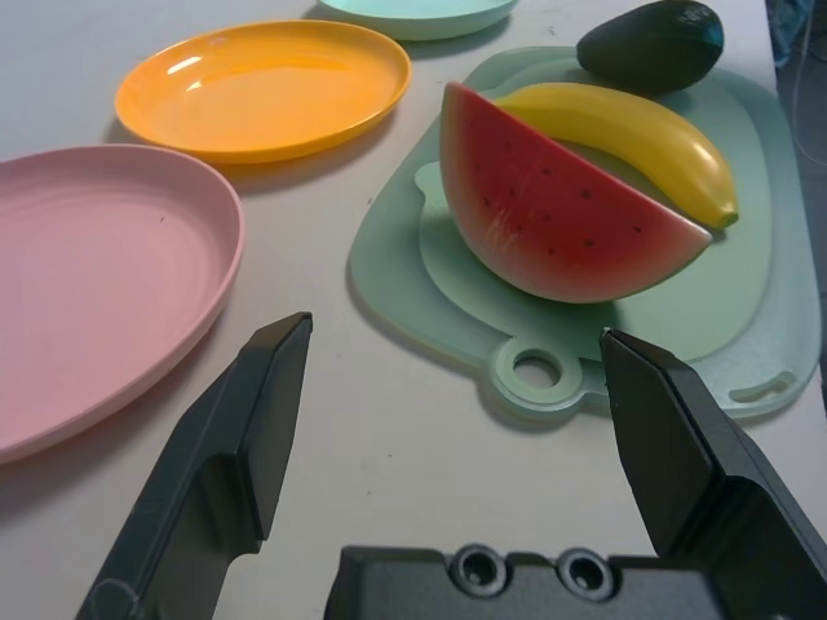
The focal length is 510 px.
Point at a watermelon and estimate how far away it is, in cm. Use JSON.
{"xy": [558, 226], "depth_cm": 20.9}
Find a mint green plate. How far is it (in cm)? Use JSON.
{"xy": [737, 315], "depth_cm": 21.9}
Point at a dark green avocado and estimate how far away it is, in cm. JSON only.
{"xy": [662, 45], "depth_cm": 33.3}
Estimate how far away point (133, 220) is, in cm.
28.0
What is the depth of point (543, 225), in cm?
21.4
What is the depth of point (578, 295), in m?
0.210
